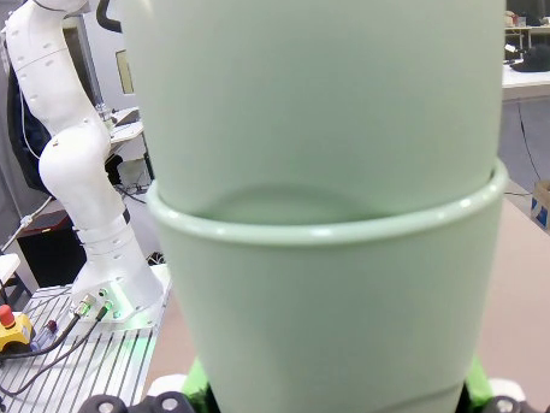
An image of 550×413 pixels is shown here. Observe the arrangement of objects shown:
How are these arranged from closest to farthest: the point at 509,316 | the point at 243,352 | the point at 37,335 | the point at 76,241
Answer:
the point at 243,352 < the point at 509,316 < the point at 37,335 < the point at 76,241

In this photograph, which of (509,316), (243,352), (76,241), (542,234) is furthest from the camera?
(76,241)

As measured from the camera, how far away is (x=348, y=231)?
0.064 meters

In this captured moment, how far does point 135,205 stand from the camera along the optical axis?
8.090 ft

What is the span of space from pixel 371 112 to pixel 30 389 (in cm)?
88.6

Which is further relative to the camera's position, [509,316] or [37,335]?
[37,335]

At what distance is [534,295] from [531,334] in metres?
0.075

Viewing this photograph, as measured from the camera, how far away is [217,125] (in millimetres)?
65

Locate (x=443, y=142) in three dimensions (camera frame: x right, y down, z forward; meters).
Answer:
(0.026, -0.010, 0.064)

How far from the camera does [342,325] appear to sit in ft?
0.232

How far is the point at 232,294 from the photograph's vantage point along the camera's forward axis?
0.074 meters

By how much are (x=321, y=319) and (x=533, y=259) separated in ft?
1.992

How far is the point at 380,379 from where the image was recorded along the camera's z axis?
77 mm

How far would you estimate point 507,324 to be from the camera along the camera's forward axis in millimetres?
453

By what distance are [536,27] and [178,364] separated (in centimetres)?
666.4

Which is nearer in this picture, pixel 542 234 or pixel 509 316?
pixel 509 316

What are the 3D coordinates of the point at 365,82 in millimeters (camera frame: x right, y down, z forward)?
(13, -18, 58)

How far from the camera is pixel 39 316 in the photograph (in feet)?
3.006

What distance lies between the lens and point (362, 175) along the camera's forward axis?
63 millimetres

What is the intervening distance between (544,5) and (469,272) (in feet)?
22.646

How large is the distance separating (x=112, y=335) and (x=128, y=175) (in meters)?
1.826

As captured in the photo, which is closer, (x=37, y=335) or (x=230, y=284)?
(x=230, y=284)

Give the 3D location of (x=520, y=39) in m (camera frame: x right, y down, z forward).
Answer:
(3.603, -2.514, 5.366)
